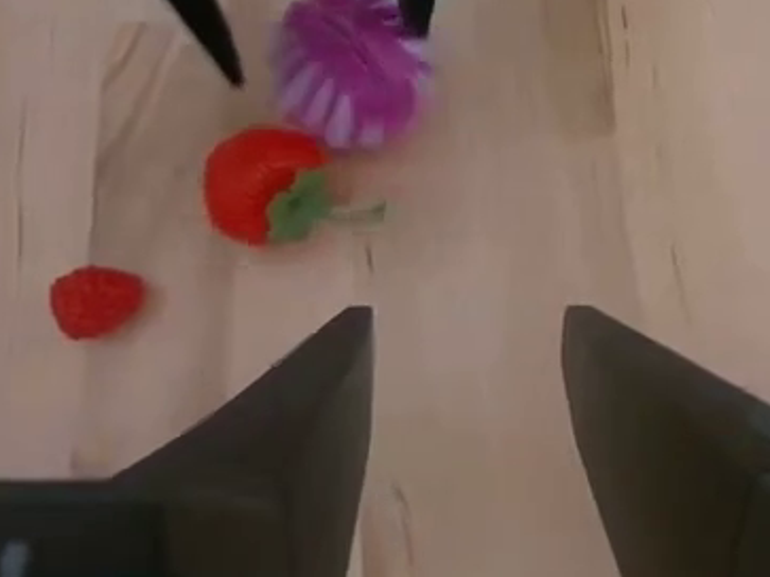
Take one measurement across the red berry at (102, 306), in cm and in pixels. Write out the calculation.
True size ≈ 2.1 cm
Edge pixels: (83, 268), (114, 329)
Size in the image = sqrt((114 - 83)^2 + (329 - 268)^2) = 68 px
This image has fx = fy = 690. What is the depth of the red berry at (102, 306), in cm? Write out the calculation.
Depth = focal length * true size / size in the image = 690 * 2.1 / 68 = 21.3 cm
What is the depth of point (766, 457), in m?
0.061
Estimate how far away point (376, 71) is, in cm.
20.9
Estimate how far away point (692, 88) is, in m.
0.242
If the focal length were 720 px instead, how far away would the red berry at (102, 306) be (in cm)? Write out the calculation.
Depth = focal length * true size / size in the image = 720 * 2.1 / 68 = 22.2 cm
